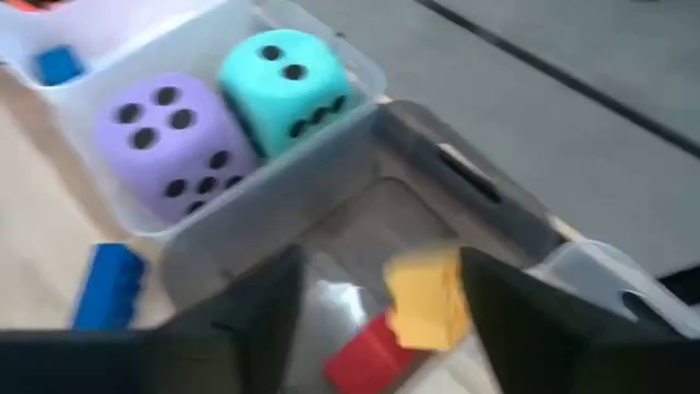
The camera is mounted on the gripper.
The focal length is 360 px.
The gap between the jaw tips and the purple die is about 7 inches.
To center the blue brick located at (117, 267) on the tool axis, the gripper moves 7 inches left and 3 inches down.
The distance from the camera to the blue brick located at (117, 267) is 9 inches.
